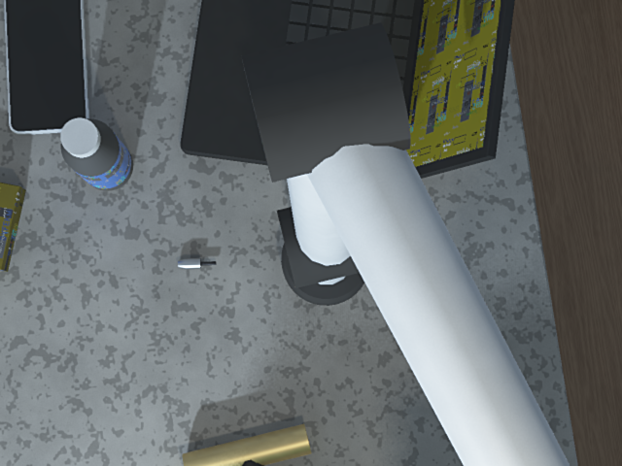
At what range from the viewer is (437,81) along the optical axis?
110.2 cm

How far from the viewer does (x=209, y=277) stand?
45.65 inches

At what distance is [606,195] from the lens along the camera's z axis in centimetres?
193.9

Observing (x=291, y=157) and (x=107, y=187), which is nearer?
(x=291, y=157)

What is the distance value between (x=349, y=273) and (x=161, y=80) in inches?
12.79

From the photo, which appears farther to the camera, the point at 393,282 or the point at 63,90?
the point at 63,90

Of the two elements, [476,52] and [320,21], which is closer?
[476,52]

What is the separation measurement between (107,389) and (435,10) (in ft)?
1.464

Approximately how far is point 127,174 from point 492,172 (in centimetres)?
33.0

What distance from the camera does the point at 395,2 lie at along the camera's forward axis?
1.175m

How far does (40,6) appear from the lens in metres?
1.179

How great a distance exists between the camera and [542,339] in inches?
45.39

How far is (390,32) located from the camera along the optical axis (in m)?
1.172

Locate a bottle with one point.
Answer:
(96, 153)

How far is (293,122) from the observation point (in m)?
0.566

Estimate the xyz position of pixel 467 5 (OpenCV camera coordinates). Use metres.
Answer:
(0.130, -0.189, 1.066)

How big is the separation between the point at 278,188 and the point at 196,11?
182 millimetres

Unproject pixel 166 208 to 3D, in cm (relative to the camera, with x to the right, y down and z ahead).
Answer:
(-13.1, -2.2, 116.7)
